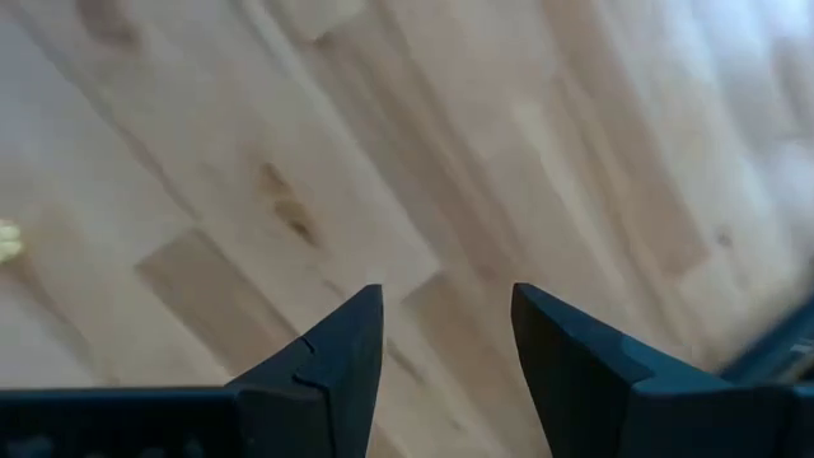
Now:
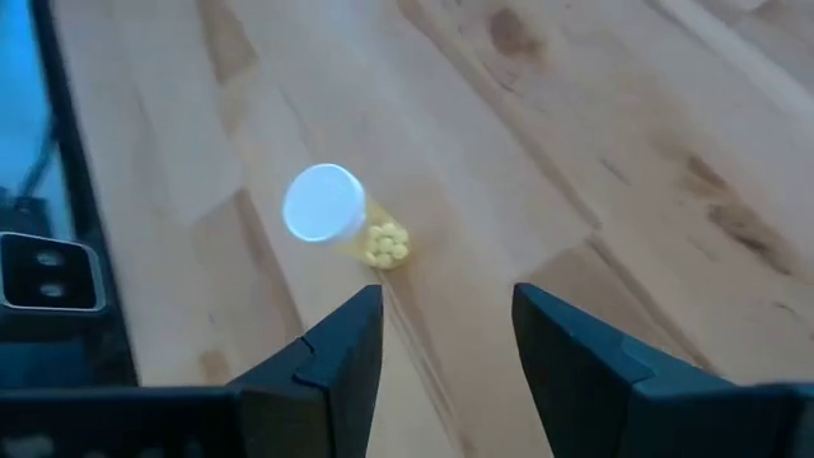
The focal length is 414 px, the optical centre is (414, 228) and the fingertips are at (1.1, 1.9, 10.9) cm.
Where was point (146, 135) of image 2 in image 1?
out of view
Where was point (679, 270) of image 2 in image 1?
[256, 248]
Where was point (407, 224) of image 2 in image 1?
[15, 221]
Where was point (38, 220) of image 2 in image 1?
out of view
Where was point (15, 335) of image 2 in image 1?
out of view
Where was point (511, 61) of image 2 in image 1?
[105, 46]
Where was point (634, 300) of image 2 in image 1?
[228, 272]
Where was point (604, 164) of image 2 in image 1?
[200, 164]
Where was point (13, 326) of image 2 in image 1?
out of view
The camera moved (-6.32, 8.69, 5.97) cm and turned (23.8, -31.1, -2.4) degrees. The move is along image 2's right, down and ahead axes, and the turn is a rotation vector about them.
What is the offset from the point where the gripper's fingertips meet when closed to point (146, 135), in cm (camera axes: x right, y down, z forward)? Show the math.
In image 1: out of view, so can't triangulate
Estimated depth: about 25.3 cm
Right of the camera: about -16.6 cm
Down from the camera: about -5.8 cm
Offset = (right, down, depth) - fingertips = (-16.6, -5.8, 25.3) - (1.1, 1.9, 10.9) = (-17.7, -7.7, 14.4) cm
Would closing now pinch that exact spot? no
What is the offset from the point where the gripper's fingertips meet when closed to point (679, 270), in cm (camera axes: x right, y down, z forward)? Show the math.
In image 1: (256, 248)
Lens distortion: small
Without the rotation = (256, 248) rotated by (-23.8, 31.1, 2.4) degrees = (483, 430)
Disparity in x = 483 - 679 = -196 px
Pixels from centre = 483 - 414 = 69 px
Depth = (focal length * move right - pixels from centre * move ahead) / disparity = (414 * (-6.32) - 69 * 5.97) / (-196) = (-2616.48 - 411.93) / (-196) = -3028.41 / (-196) = 15.5 cm
Right of the camera = (x - centre x) * depth / focal length = (679 - 414) * 15.5 / 414 = 9.9 cm
Down from the camera = (y - centre y) * depth / focal length = (270 - 228) * 15.5 / 414 = 1.6 cm
Offset = (right, down, depth) - fingertips = (9.9, 1.6, 15.5) - (1.1, 1.9, 10.9) = (8.8, -0.3, 4.6) cm
Would closing now pinch that exact spot? no
